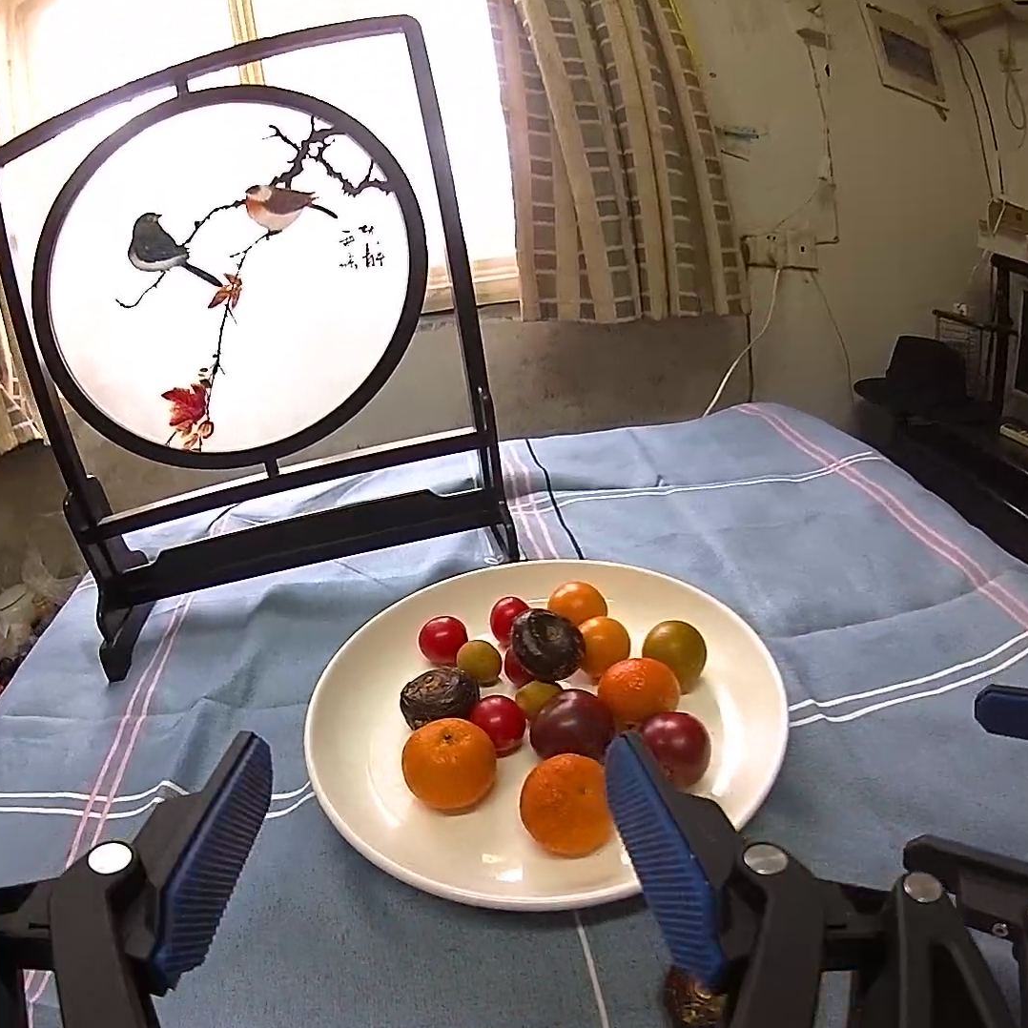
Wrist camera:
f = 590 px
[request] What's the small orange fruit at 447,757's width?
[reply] It measures about 4.4 centimeters.
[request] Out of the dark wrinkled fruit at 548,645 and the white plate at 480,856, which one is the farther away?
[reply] The farther one is the dark wrinkled fruit.
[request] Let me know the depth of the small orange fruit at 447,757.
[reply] It's 26.1 centimeters away.
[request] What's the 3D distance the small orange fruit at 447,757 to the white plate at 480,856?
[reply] Roughly 4.9 centimeters in a straight line.
